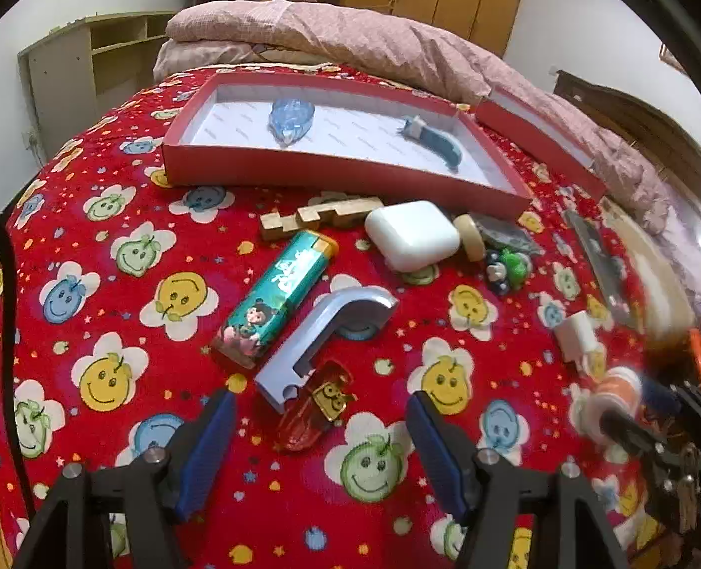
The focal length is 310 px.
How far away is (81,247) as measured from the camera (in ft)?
0.425

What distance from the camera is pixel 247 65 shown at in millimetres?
471

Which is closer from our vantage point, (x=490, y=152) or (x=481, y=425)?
(x=481, y=425)

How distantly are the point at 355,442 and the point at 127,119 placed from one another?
0.354 metres

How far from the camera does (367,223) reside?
174 millimetres

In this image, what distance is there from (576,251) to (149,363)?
0.369 m

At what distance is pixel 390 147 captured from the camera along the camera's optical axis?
25.8 cm

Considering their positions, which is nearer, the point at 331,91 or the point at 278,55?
the point at 331,91

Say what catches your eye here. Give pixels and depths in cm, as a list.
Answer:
- red lighter (315, 413): 10.9 cm
- red tray (342, 167): 18.0 cm
- grey-blue opener (327, 334): 12.9 cm

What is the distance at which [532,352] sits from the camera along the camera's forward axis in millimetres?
169

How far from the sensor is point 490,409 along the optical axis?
0.451 ft

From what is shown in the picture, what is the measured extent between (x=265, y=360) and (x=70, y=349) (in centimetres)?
10.2

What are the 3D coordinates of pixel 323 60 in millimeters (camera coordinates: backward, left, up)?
(-630, 50, 580)

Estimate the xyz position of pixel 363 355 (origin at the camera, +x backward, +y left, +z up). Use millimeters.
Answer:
(-139, -6, -33)

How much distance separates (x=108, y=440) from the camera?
8.4 centimetres

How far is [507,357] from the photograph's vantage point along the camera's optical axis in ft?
0.524

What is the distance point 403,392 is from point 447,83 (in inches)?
33.43

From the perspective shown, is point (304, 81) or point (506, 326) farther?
point (304, 81)
